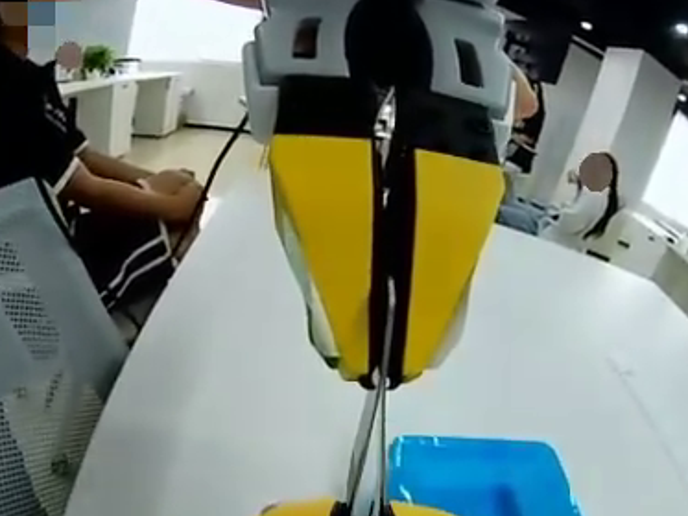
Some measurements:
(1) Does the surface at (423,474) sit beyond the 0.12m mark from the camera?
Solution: yes
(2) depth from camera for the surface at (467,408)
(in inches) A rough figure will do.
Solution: roughly 12in
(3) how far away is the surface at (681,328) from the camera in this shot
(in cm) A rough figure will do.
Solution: roughly 68cm
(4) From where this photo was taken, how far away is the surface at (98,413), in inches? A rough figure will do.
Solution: roughly 10in
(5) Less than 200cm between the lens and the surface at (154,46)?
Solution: no
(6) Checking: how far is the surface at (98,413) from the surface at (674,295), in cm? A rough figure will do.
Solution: roughly 356cm
